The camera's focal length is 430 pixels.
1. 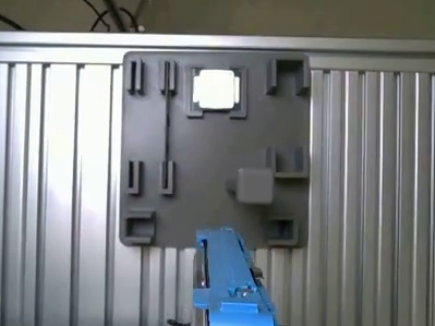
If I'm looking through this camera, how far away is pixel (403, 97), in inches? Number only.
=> 19.6
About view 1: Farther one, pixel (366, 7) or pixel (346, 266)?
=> pixel (366, 7)
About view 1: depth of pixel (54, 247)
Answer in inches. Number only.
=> 18.4
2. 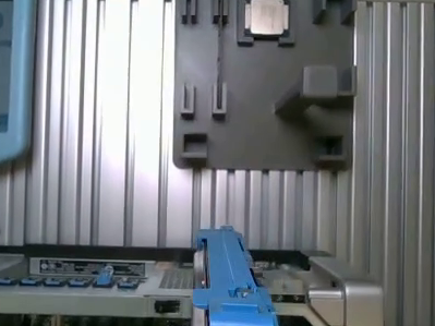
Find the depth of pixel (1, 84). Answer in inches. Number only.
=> 18.0
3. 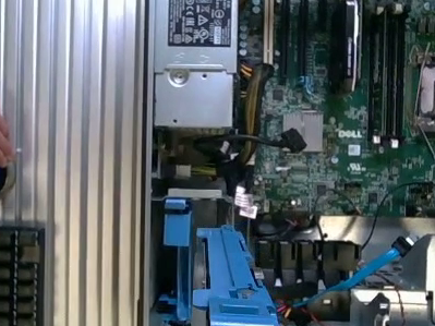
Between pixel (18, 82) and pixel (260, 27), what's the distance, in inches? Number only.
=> 11.8
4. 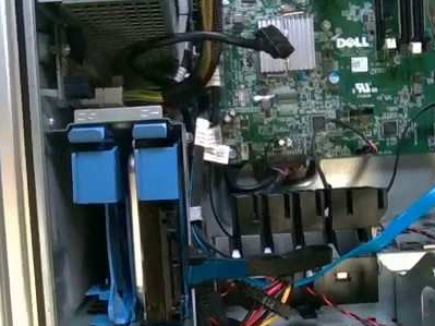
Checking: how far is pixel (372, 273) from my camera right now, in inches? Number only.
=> 11.0
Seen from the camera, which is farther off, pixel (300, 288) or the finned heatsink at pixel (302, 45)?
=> finned heatsink at pixel (302, 45)
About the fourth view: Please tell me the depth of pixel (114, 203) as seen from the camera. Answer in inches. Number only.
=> 9.2
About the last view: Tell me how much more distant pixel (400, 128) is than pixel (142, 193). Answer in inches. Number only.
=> 5.8
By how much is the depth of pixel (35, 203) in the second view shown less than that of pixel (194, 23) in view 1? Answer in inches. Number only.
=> 33.8
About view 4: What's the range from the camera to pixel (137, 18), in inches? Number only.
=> 9.2
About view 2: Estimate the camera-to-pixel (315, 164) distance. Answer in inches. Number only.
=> 19.7
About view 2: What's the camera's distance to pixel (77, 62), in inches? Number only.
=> 19.6
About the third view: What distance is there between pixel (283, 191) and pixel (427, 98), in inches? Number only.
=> 7.6
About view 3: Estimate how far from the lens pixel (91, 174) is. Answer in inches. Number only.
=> 20.2
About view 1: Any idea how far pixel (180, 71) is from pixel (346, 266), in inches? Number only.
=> 11.2
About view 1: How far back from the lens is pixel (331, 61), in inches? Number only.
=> 19.5
